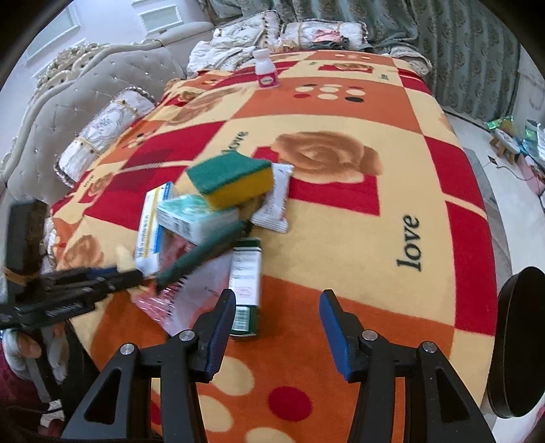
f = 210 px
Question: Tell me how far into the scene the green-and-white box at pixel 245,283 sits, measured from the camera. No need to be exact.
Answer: about 15cm

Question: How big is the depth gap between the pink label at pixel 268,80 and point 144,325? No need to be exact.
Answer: about 22cm

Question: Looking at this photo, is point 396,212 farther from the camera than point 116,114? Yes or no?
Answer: no

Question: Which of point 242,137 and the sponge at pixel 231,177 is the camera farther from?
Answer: point 242,137

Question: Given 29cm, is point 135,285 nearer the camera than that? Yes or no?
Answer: yes

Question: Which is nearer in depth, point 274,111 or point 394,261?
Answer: point 394,261

